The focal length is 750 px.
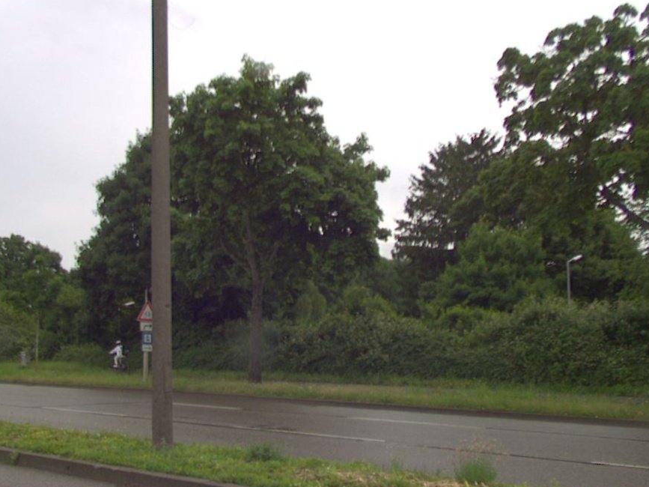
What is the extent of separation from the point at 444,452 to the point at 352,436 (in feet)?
7.10

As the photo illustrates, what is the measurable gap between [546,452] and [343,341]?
66.0 feet

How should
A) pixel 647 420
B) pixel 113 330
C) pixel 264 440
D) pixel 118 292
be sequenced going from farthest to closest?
pixel 113 330 → pixel 118 292 → pixel 647 420 → pixel 264 440

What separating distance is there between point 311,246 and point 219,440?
1749cm

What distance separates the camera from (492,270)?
39.7 m

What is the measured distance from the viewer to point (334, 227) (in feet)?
78.0

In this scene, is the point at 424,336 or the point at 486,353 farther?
the point at 424,336

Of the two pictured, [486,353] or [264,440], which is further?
[486,353]

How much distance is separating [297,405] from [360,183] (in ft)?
25.3

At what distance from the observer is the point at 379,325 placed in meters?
29.8

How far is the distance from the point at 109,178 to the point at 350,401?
20900 millimetres

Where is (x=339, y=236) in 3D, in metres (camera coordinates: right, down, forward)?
(0.42, -0.20, 23.55)

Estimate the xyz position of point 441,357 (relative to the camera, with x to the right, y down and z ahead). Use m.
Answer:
(4.04, 3.89, 26.48)

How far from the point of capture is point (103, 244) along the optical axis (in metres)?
38.2

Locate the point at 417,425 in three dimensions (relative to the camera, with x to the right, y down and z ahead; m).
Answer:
(1.81, 3.47, 14.73)

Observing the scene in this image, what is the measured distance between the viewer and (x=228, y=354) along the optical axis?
3250 cm

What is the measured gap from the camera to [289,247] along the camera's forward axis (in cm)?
2839

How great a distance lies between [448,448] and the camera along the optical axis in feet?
35.3

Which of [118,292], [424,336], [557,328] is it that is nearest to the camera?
[557,328]

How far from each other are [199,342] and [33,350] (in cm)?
1806

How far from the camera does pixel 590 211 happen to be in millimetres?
21253

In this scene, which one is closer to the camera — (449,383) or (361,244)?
(361,244)

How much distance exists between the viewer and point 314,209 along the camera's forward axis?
22.5 m
